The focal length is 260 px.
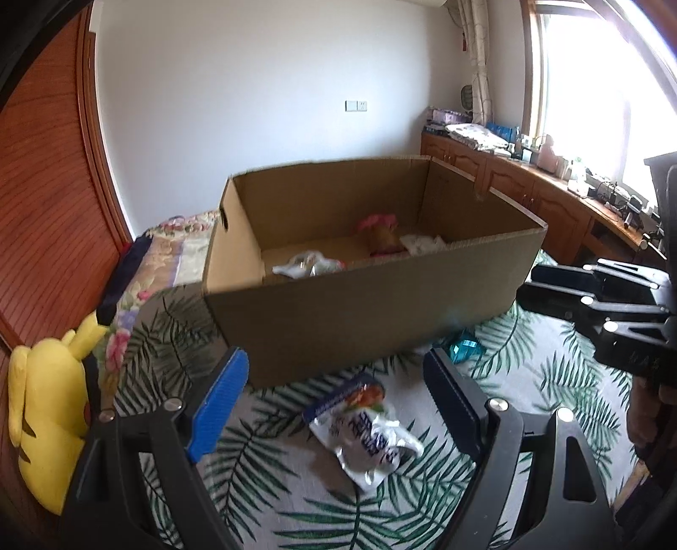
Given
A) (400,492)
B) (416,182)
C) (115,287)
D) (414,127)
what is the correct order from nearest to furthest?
(400,492) < (416,182) < (115,287) < (414,127)

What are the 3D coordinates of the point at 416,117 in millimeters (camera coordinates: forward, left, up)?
(1765, -657, 1337)

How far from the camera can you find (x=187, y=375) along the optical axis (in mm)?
217

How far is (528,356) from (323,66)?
1969 mm

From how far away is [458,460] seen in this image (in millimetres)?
154

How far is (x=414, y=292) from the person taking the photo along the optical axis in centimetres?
17.7

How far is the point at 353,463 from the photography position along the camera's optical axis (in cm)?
15.5

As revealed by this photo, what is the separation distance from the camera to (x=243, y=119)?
146.8 cm

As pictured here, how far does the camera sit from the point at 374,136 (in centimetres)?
181.1

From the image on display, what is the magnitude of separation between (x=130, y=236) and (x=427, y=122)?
8.609ft

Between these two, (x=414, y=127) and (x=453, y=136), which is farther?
(x=414, y=127)

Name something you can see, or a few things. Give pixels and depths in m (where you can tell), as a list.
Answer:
- teal wrapped snack (464, 345): 0.219 m
- yellow plush toy (47, 414)
- open cardboard box (359, 313): 0.173 m

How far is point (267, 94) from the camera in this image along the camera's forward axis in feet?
4.600

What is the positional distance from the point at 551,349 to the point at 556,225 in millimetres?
1179

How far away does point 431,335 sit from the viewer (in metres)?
0.233

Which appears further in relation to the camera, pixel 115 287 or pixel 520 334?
pixel 115 287

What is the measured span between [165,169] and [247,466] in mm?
2015

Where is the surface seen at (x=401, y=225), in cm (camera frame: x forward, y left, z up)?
(41.7, -10.8, 9.1)
